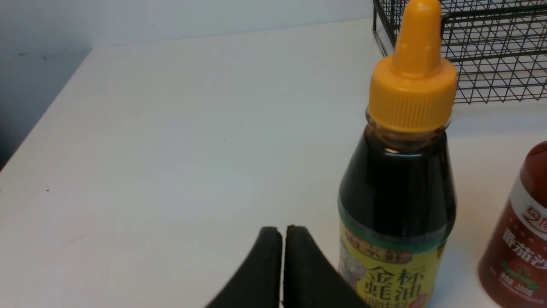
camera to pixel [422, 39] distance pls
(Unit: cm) Approx. 12.8 cm.
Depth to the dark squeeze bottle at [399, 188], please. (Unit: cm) Approx. 15.6 cm.
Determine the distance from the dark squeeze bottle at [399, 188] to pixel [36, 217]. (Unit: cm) Approx. 30.0 cm.
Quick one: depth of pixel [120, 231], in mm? Approx. 301 mm.
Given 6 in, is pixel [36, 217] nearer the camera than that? No.
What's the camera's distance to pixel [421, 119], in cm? Approx. 13.7 cm.
